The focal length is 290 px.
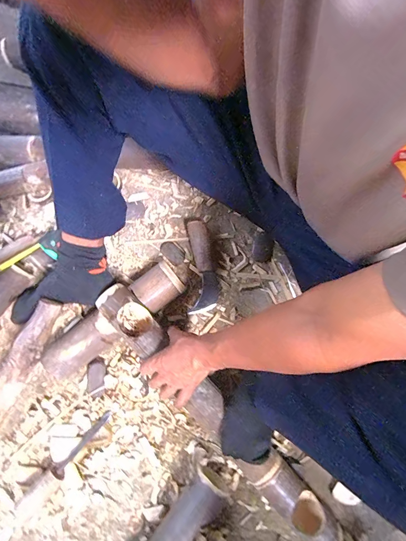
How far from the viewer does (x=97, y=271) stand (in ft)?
1.797

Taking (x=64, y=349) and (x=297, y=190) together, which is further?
(x=64, y=349)

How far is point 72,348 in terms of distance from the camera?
55.7 centimetres

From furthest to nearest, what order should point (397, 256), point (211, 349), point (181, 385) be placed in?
point (181, 385) → point (211, 349) → point (397, 256)

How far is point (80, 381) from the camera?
59.9 centimetres

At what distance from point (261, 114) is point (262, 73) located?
3.7 cm

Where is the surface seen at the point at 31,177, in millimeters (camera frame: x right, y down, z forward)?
(-369, -199, 628)

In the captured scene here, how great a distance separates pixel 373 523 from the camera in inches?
21.88

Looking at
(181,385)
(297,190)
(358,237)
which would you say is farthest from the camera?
(181,385)

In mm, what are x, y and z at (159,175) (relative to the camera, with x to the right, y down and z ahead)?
(-108, -234, 718)

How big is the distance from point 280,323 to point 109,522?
1.732ft

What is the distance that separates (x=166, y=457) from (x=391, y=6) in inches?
26.54

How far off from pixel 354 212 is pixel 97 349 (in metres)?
0.529

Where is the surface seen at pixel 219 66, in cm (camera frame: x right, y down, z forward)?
(1.8, -22.6, 32.3)

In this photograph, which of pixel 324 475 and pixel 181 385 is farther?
pixel 324 475

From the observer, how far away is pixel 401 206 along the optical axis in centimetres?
19.9

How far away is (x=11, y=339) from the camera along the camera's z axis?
63.1 cm

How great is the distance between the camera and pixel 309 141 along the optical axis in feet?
0.807

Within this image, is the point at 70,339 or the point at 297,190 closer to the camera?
the point at 297,190

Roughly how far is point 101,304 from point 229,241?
313mm

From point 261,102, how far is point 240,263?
16.40 inches

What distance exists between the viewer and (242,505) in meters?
0.559

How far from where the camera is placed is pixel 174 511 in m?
0.514
